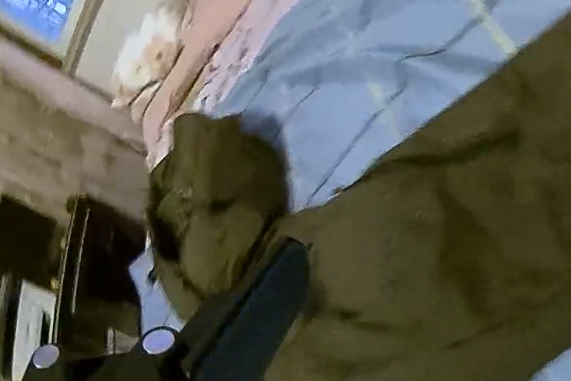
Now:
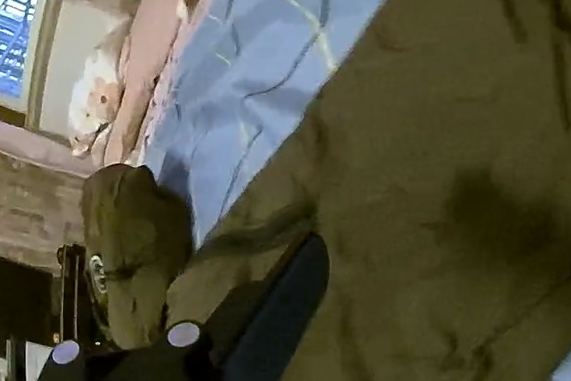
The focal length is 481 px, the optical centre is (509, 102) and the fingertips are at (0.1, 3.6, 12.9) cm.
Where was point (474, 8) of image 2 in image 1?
out of view
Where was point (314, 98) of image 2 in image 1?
[513, 56]
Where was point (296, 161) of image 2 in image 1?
[498, 100]
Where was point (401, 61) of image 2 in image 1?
out of view
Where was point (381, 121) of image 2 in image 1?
out of view
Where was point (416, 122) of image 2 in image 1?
out of view
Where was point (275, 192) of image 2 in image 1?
[470, 123]
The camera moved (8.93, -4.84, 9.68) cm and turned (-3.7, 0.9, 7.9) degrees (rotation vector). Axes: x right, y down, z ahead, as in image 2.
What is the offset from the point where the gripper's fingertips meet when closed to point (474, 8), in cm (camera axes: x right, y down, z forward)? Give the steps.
In image 1: out of view, so can't triangulate
Depth by eye ≈ 15.9 cm
Right of the camera = (x − centre x) × depth / focal length = (474 − 509) × 15.9 / 481 = -1.2 cm
Down from the camera = (y − centre y) × depth / focal length = (8 − 102) × 15.9 / 481 = -3.1 cm
From the fingertips = (right, down, depth) − fingertips = (-1.2, -3.1, 15.9) − (0.1, 3.6, 12.9) = (-1.3, -6.7, 3.0) cm
Would closing now pinch that exact spot? no
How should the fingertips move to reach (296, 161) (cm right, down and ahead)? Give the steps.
In image 1: (498, 100)
Lens distortion: too large to triangulate
Depth by eye ≈ 22.4 cm
Right of the camera ≈ -10.7 cm
Down from the camera ≈ 3.0 cm
From the fingertips = (right, down, depth) − fingertips = (-10.7, 3.0, 22.4) − (0.1, 3.6, 12.9) = (-10.8, -0.6, 9.5) cm
Would closing now pinch that exact spot? no
